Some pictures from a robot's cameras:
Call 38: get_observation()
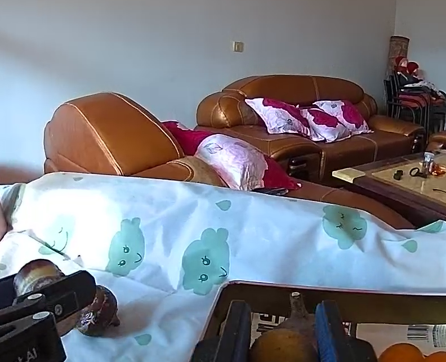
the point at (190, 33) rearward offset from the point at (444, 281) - 7.7 ft.
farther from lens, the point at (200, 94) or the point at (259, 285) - The point at (200, 94).
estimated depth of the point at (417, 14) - 12.1 ft.
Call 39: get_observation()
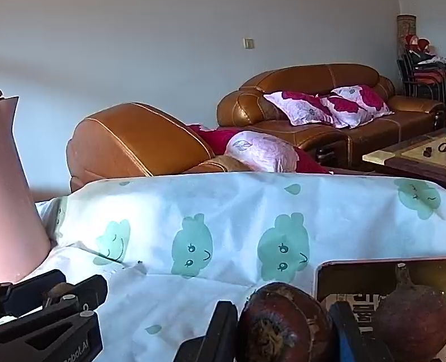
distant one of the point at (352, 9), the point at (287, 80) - The point at (352, 9).
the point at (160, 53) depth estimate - 8.0 ft.
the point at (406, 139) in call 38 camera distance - 9.8 ft.
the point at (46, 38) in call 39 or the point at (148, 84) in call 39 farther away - The point at (148, 84) in call 39.
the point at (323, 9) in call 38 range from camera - 10.6 ft.
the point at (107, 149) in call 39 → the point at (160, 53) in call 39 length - 4.5 ft.
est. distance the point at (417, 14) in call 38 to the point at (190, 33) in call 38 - 10.4 ft.
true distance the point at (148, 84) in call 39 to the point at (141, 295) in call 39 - 7.7 ft.
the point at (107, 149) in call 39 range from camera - 4.4 ft.
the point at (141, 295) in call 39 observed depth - 0.9 ft.
